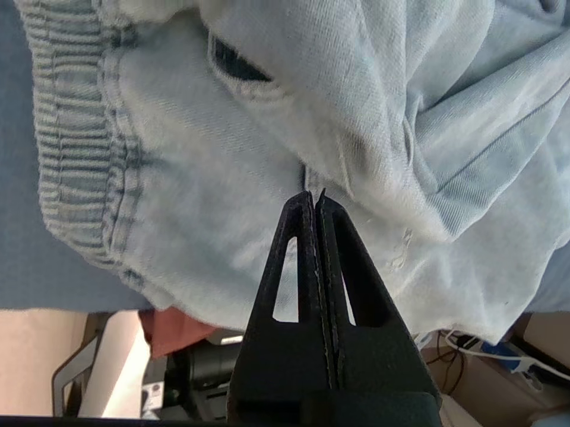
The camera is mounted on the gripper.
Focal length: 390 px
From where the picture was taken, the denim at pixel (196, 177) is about 19.8 centimetres away.
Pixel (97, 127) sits 18.6 centimetres from the camera.
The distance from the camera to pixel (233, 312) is 22.8 centimetres.
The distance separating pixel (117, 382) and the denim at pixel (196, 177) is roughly 61.5 centimetres.
